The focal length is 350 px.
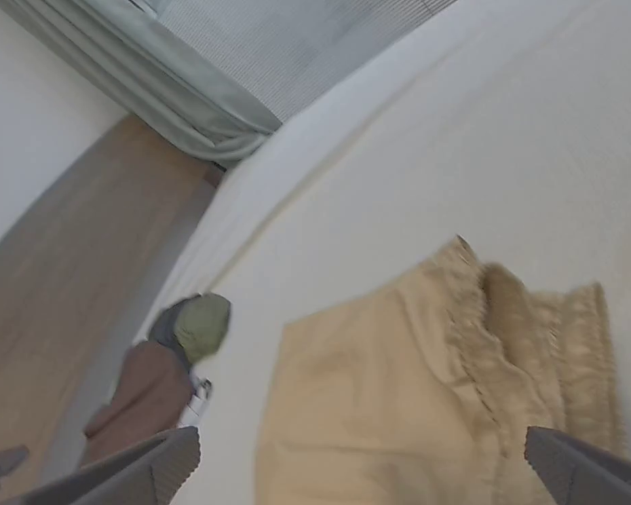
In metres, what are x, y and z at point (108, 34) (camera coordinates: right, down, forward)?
(-0.757, -0.765, 1.053)

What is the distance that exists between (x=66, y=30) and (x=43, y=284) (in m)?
0.909

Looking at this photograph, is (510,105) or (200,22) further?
(200,22)

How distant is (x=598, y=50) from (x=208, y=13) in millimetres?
1316

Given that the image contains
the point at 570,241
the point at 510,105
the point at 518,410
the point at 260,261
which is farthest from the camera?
the point at 260,261

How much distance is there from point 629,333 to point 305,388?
9.15 inches

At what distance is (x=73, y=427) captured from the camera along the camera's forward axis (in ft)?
2.486

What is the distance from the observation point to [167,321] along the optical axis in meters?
0.612

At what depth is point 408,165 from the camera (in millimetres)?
420

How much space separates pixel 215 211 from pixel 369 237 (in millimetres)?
858

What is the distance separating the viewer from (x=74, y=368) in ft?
2.707

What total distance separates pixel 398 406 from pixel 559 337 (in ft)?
0.355

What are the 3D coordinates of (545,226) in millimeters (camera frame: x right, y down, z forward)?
(164, -19, 220)

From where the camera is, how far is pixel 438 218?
317 millimetres

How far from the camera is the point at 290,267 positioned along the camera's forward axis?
0.487 meters

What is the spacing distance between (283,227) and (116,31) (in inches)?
42.26

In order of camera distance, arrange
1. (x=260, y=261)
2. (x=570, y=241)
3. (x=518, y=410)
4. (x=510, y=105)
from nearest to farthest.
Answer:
(x=518, y=410) → (x=570, y=241) → (x=510, y=105) → (x=260, y=261)

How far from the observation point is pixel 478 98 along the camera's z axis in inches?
15.52

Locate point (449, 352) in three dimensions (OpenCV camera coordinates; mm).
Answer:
(76, 58, 188)

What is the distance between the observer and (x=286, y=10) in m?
1.116

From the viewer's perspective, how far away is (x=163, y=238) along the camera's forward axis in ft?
3.820

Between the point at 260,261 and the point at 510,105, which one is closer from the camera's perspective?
the point at 510,105

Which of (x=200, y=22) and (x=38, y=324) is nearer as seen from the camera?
(x=38, y=324)
